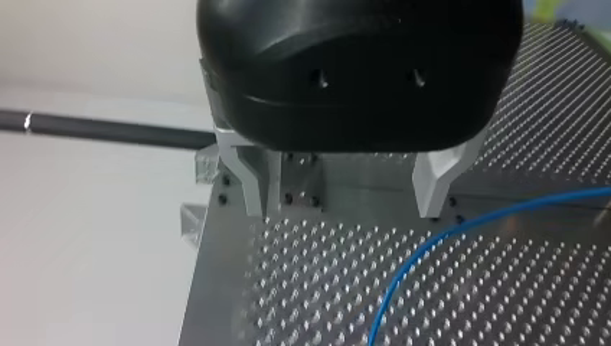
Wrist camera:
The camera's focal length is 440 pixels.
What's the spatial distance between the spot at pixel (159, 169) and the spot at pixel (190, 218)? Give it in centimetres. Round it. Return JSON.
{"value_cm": 15}
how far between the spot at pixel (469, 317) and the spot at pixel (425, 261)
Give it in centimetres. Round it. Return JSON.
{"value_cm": 7}
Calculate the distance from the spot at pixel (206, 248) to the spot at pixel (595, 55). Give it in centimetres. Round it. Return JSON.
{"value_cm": 99}
